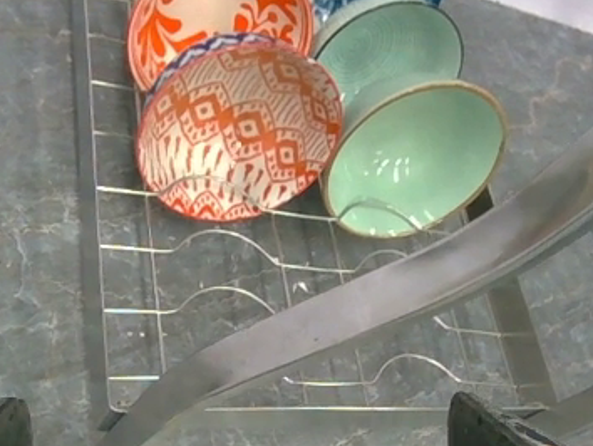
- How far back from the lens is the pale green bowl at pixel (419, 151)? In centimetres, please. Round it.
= 47
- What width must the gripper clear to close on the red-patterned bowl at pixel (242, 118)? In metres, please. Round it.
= 0.11
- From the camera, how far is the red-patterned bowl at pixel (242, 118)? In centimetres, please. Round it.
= 43
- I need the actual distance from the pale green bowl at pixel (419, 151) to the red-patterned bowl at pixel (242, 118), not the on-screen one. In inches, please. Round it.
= 5
